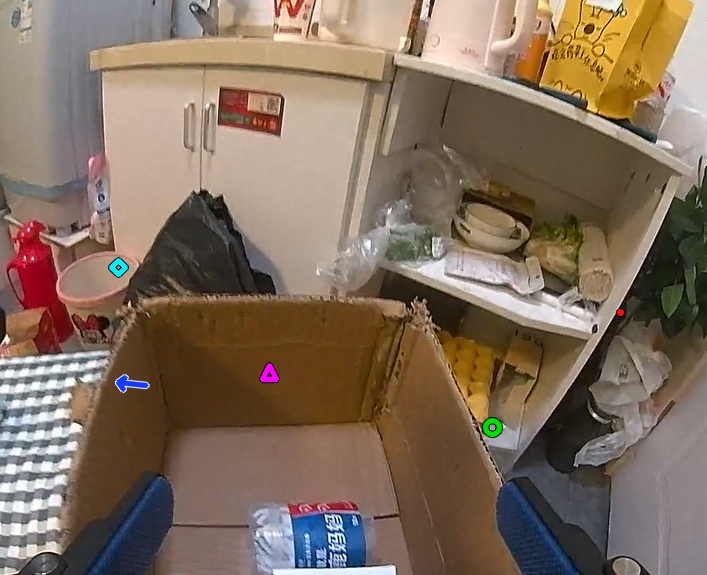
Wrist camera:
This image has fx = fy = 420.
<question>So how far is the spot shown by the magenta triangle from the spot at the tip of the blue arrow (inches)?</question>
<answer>5 inches.</answer>
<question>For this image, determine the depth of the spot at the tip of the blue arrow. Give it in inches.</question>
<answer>9 inches.</answer>
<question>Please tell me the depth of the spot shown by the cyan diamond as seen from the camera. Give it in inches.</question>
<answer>40 inches.</answer>
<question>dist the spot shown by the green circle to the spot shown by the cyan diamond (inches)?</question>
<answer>41 inches.</answer>
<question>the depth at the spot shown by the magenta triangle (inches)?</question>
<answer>13 inches.</answer>
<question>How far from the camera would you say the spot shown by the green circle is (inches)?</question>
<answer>36 inches.</answer>
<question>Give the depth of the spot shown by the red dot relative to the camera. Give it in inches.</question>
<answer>32 inches.</answer>
